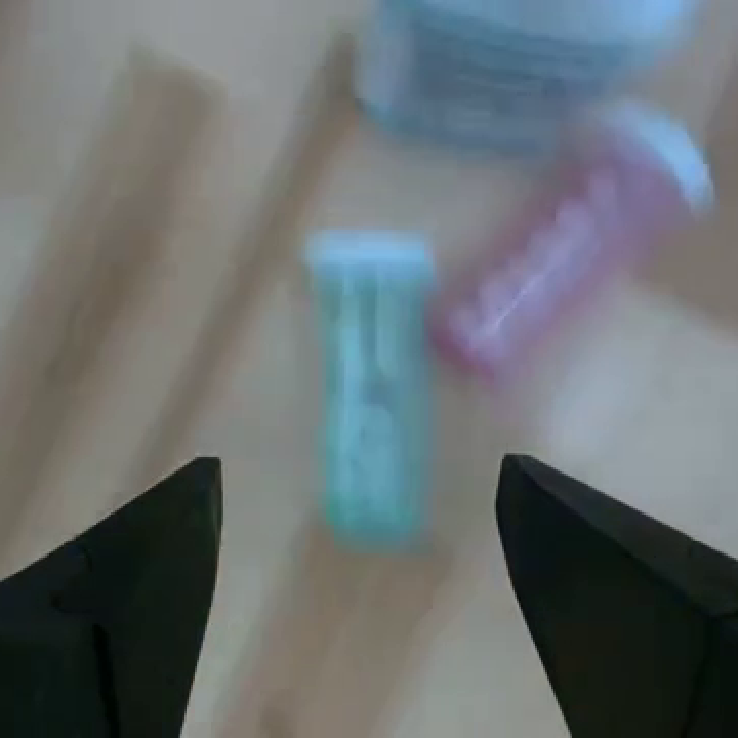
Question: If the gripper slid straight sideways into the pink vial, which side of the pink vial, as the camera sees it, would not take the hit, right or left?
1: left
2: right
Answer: 2

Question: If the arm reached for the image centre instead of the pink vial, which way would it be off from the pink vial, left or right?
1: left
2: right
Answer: 1

